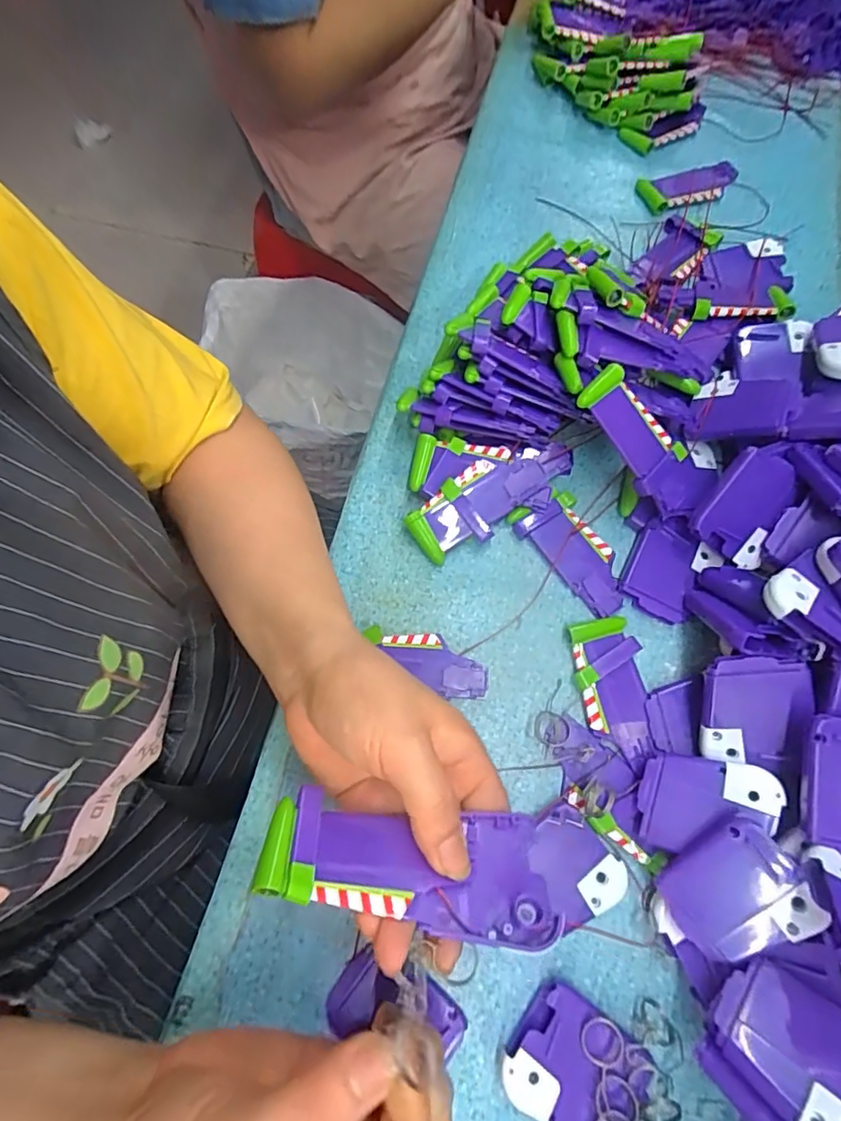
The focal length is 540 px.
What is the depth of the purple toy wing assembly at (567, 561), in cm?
34.6
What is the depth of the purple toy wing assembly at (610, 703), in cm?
31.6
